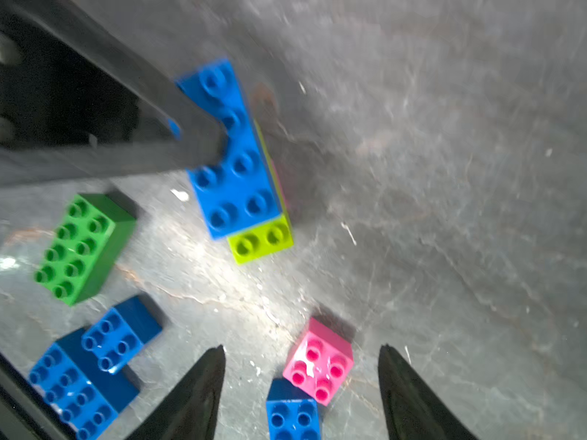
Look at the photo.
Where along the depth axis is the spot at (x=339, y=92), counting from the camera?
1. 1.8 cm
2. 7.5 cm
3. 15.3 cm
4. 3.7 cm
3.
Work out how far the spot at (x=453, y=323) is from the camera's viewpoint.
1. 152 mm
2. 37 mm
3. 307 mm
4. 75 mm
1.
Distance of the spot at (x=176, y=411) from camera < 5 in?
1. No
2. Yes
2.
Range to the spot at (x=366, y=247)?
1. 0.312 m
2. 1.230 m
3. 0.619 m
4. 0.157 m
4.
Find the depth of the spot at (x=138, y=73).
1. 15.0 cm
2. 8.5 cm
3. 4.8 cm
2.
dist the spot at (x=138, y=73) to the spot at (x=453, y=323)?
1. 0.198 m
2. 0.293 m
1.
